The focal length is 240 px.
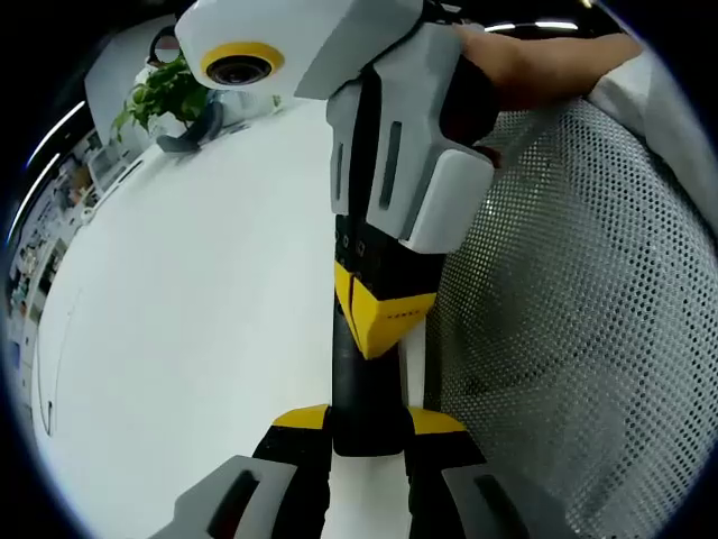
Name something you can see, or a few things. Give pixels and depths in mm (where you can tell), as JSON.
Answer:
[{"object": "white worktop", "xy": [191, 292], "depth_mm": 168}, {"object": "black remote", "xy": [366, 387], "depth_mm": 106}, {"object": "plant", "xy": [163, 96]}]

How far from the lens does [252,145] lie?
316 mm

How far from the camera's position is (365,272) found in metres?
0.08

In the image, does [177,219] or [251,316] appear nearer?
[251,316]

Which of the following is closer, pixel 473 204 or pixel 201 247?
pixel 473 204

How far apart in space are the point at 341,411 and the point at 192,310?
0.504ft

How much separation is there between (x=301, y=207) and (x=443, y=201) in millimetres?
193

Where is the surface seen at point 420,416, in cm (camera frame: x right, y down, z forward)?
(2.2, 5.7, 9.2)

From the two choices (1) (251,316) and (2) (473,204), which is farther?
(1) (251,316)

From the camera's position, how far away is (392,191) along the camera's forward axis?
6.4 cm

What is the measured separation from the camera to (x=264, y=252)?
18.8 cm

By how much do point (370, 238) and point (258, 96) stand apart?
22.03 inches

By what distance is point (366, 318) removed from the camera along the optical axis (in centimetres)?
9.0

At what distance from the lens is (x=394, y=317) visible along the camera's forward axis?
86 millimetres

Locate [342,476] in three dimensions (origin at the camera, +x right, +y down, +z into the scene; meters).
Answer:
(-0.016, 0.108, 0.103)

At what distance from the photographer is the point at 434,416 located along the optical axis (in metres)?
0.09

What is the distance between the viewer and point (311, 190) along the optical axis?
0.756ft

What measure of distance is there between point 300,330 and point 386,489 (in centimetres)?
11.5
